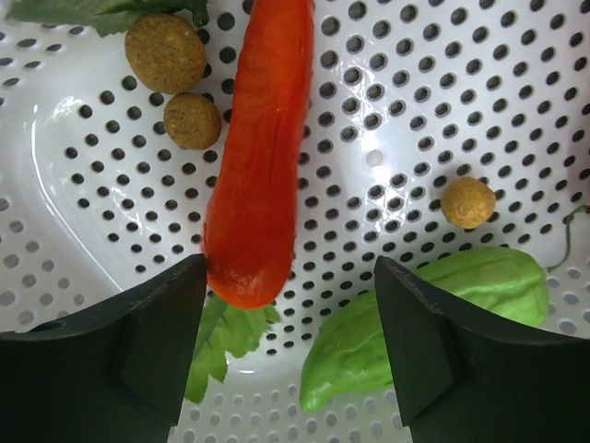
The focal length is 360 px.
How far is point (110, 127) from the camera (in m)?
0.158
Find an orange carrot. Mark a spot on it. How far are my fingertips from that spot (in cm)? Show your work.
Where the fingertips would meet: pixel (289, 264), depth ≈ 14.9 cm
Orange carrot: pixel (258, 157), depth ≈ 13.4 cm
Forward = object depth - fingertip depth = 13.4 - 14.9 = -1.5 cm
Right of the fingertips ≈ -1.1 cm
Down from the fingertips ≈ -4.1 cm
Distance = √(forward² + right² + down²) = √((-1.5)² + (-1.1)² + (-4.1)²) = 4.5 cm
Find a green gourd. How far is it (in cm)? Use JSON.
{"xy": [359, 345], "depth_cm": 16.7}
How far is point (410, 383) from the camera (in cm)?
10.5
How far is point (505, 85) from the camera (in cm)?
15.7
